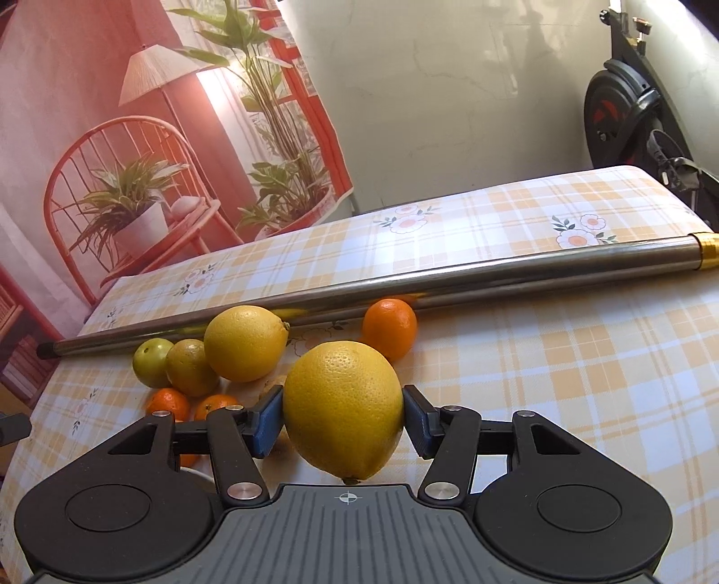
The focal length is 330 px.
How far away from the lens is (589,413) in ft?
0.48

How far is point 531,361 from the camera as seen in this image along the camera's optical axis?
0.18 meters

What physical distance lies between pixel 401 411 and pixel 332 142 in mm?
1115

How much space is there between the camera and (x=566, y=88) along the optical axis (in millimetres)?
848

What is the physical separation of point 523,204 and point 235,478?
34.6 cm

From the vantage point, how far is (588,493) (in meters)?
0.05

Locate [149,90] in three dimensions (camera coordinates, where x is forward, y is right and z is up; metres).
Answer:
(0.563, -0.472, 0.536)

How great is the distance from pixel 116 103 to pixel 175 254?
1.378ft

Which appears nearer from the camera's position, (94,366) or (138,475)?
(138,475)

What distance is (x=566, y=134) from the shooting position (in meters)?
0.98

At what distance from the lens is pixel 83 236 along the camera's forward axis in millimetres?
563

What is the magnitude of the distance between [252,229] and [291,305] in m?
0.74

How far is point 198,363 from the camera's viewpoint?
242 millimetres

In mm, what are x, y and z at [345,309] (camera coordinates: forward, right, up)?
(249, -1, 4)

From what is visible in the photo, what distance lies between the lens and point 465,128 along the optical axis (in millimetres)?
1068

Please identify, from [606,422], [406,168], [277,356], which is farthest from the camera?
[406,168]

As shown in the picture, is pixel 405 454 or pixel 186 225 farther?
pixel 186 225

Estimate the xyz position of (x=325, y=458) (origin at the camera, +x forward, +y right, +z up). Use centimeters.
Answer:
(10.9, -0.8, -5.0)

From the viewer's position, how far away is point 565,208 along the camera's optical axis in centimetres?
27.1

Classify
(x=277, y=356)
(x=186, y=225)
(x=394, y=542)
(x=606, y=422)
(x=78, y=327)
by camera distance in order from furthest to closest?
(x=186, y=225) > (x=78, y=327) > (x=277, y=356) > (x=606, y=422) > (x=394, y=542)

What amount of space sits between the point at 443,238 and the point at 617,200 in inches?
8.08

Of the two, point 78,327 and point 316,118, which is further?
point 316,118

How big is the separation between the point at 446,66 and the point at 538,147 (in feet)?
1.57
